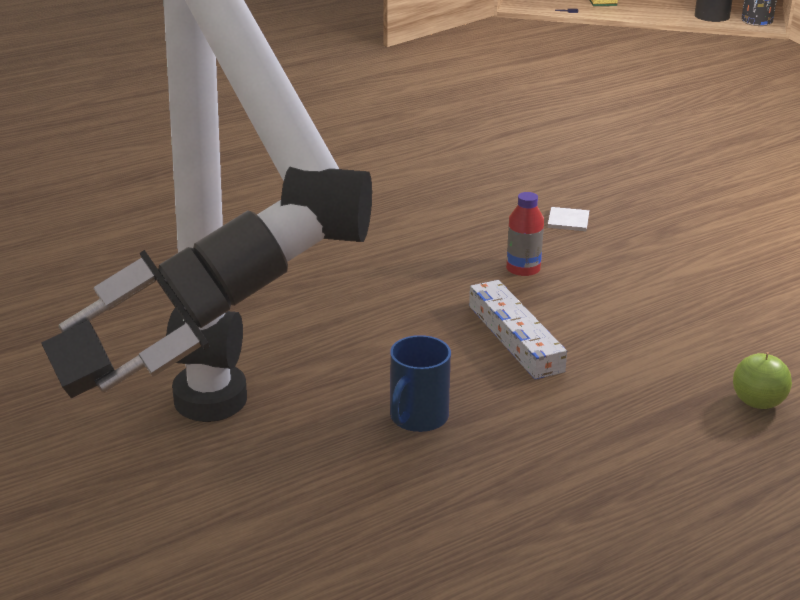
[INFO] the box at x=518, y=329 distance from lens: 1.68 metres
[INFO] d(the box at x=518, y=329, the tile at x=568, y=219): 0.41 metres
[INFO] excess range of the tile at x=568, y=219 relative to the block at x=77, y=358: 0.90 metres
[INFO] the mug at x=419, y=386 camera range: 1.51 metres
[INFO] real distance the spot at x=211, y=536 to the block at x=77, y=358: 0.33 metres
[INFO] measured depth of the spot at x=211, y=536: 1.37 metres
